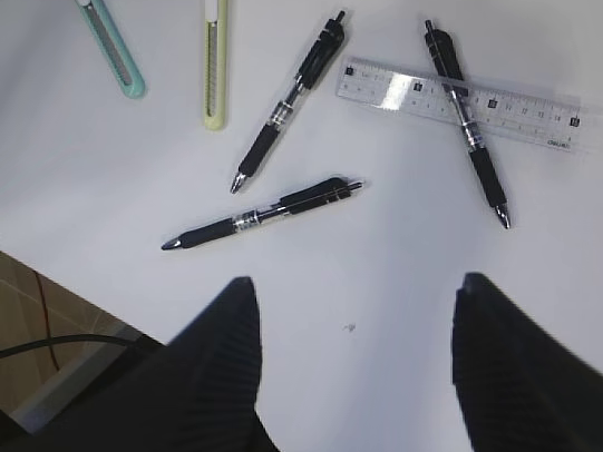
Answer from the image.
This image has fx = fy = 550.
What lateral correction lines the TCP up with the ruler seen at (558, 125) (centimeters)? A rough figure will do. Format: JSON Count right as positive. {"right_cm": 14}
